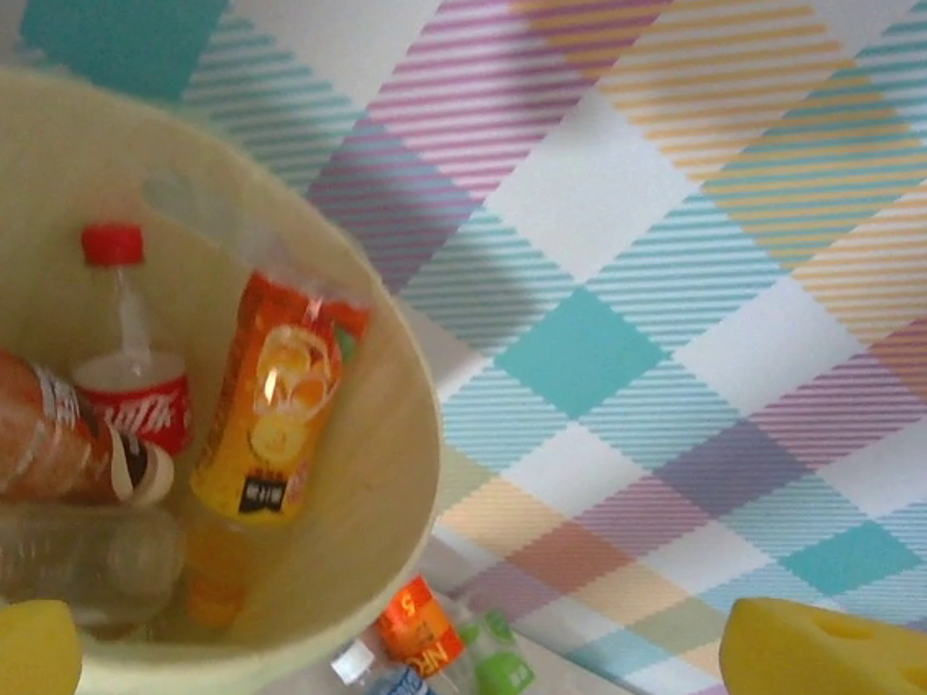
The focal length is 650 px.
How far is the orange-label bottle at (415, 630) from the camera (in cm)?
55.6
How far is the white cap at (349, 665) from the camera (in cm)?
49.9
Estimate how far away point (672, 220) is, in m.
0.382
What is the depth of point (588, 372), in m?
0.466
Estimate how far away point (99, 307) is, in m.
0.350
